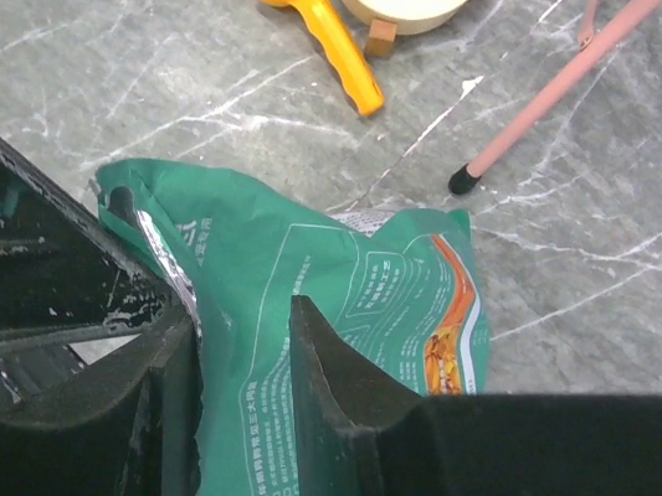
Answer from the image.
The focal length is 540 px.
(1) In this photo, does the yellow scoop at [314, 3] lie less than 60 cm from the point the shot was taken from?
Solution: yes
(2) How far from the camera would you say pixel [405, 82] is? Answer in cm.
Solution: approx. 48 cm
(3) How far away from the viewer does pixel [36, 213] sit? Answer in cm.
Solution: approx. 12 cm
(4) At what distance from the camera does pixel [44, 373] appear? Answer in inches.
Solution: approx. 18 in
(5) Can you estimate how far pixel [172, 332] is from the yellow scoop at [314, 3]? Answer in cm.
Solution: approx. 40 cm
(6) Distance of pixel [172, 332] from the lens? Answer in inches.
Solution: approx. 4 in
